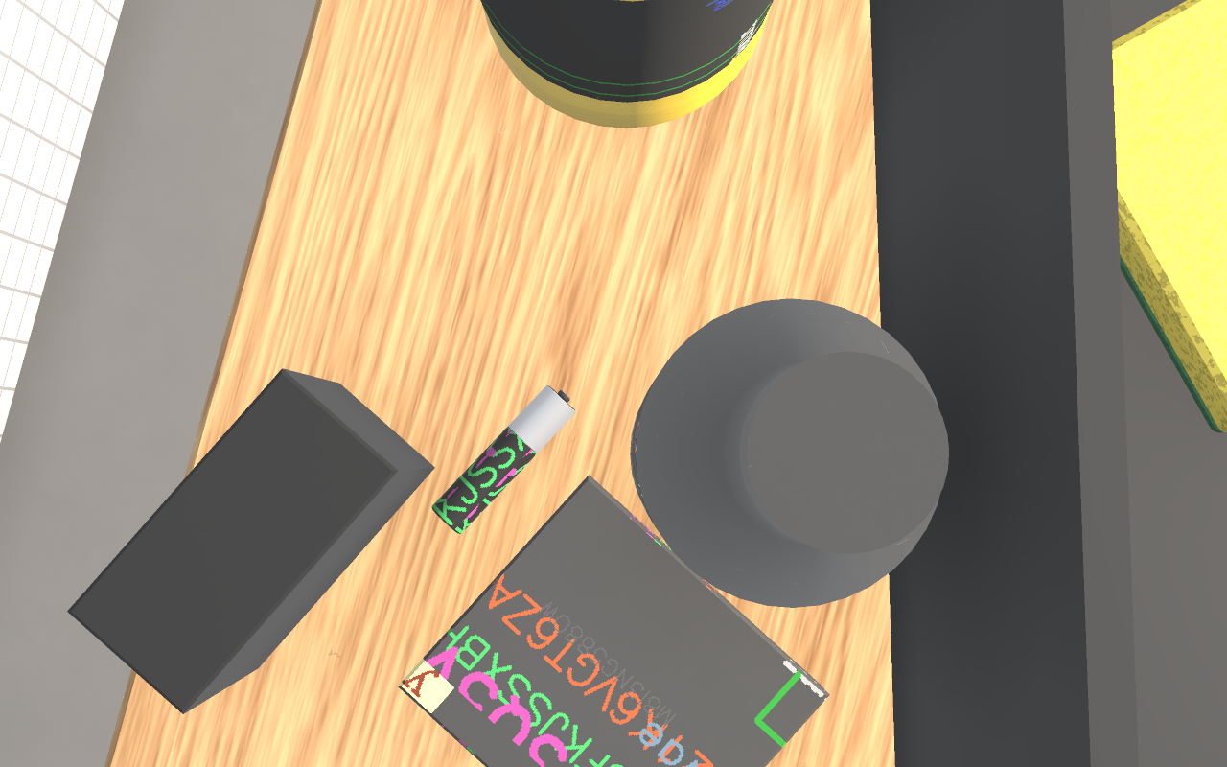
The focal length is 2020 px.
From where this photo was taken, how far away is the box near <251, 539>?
It's 435mm away.
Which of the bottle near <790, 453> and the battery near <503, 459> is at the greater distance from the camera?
the battery
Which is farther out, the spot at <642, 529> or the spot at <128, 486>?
I think the spot at <128, 486>.
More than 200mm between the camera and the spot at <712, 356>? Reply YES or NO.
YES
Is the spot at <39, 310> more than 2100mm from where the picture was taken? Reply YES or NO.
NO
